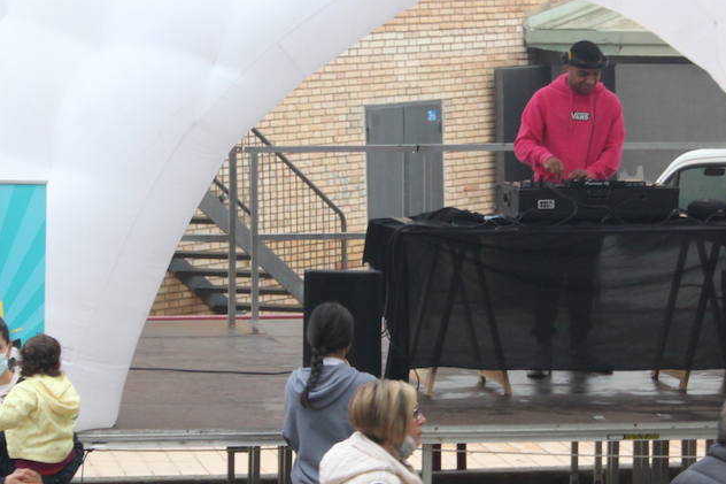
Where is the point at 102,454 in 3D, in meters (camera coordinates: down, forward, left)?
(1.55, 14.95, 1.89)

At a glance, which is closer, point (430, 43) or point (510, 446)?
point (510, 446)

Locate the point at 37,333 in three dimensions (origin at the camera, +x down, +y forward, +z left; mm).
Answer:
(368, 8236, 1304)

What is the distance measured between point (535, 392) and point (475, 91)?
1388cm

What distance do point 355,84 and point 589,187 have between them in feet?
41.6

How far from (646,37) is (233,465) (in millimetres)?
11664

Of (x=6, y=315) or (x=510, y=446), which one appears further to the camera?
(x=510, y=446)

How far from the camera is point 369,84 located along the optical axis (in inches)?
911

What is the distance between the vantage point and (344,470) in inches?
238

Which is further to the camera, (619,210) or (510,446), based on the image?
(510,446)

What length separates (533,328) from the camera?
33.5ft

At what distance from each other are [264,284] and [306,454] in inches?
499

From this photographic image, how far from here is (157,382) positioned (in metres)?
11.2

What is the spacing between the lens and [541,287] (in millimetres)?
10198

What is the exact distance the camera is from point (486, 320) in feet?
33.3

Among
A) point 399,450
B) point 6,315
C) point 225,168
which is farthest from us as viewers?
point 225,168

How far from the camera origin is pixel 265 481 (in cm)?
1380

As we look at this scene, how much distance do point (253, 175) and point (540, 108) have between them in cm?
249

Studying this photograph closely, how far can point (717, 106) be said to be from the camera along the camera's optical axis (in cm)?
2385

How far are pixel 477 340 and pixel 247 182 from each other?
10683 millimetres

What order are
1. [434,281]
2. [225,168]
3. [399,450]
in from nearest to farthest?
[399,450] < [434,281] < [225,168]

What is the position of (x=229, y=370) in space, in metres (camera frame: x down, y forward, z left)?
(0.74, 11.72, 0.77)

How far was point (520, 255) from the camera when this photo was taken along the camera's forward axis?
10139 millimetres
